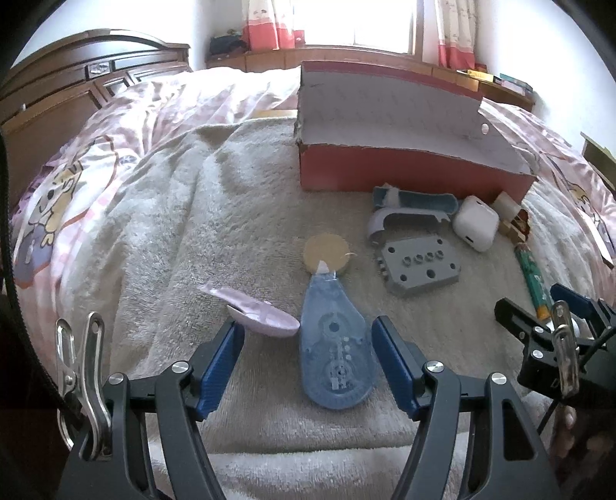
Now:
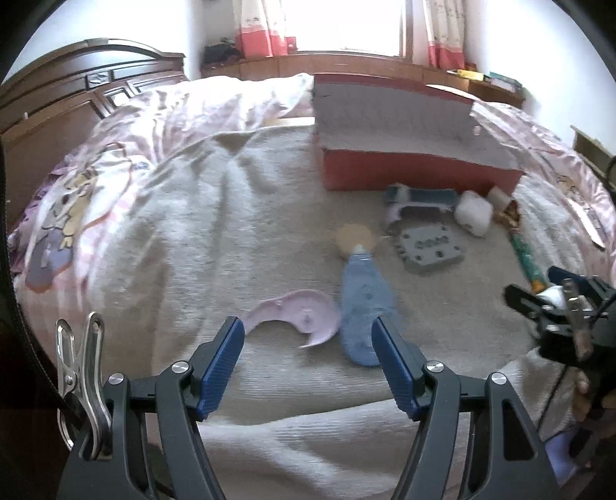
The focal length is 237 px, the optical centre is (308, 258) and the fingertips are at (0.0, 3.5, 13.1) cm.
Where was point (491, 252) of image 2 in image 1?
[493, 271]
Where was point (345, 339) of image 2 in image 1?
[307, 377]
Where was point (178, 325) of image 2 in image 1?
[130, 339]
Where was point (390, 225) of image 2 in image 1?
[372, 236]
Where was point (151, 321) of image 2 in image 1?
[110, 330]
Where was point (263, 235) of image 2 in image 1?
[225, 242]
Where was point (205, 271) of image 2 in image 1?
[163, 280]
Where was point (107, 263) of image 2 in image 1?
[78, 264]
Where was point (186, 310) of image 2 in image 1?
[139, 322]
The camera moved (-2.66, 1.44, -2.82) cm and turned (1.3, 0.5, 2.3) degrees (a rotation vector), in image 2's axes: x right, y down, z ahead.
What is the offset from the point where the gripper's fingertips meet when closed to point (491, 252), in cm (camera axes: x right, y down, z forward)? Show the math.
In image 1: (493, 271)
Lens distortion: too large to triangulate
Depth ≈ 18.8 cm
Right of the camera ≈ 18.5 cm
Down from the camera ≈ -0.7 cm
Offset = (right, down, depth) - fingertips = (18.5, -0.7, 18.8) - (0.0, 3.5, 13.1) = (18.5, -4.2, 5.7) cm
Between the fingers? no
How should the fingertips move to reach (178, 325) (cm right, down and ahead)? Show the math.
In image 1: (130, 339)
Lens distortion: too large to triangulate
Depth ≈ 14.8 cm
Right of the camera ≈ -9.4 cm
Down from the camera ≈ 4.9 cm
Offset = (right, down, depth) - fingertips = (-9.4, 4.9, 14.8) - (0.0, 3.5, 13.1) = (-9.4, 1.4, 1.7) cm
Between the fingers? no
